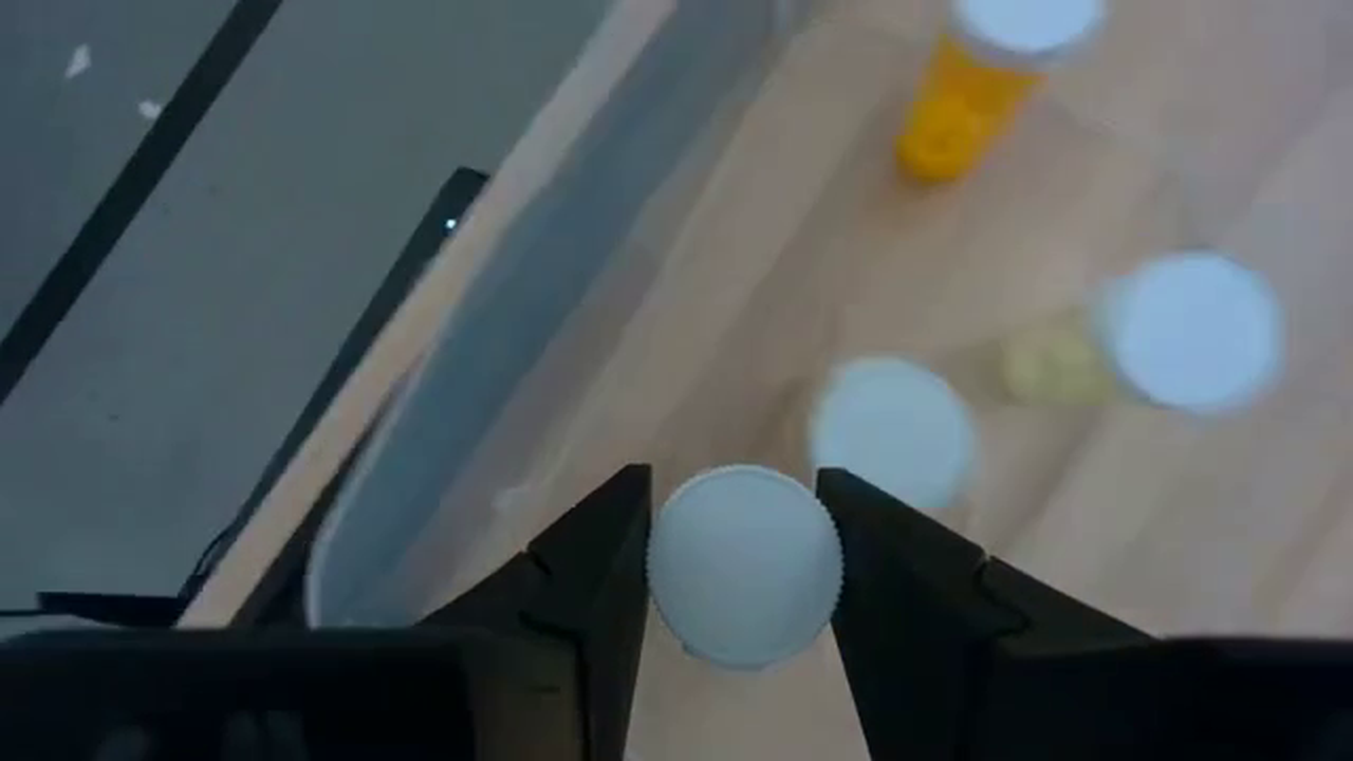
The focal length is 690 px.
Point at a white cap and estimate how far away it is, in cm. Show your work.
Position in the image: (745, 542)
Edge pixels: (713, 470), (777, 660)
Size in the image = √((777 − 713)² + (660 − 470)²) = 200 px
Real size ≈ 2.5 cm
Depth = focal length × real size ÷ size in the image = 690 × 2.5 ÷ 200 = 8.6 cm
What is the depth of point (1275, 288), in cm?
16.2
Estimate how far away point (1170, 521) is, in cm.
16.2
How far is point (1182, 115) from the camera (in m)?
0.165
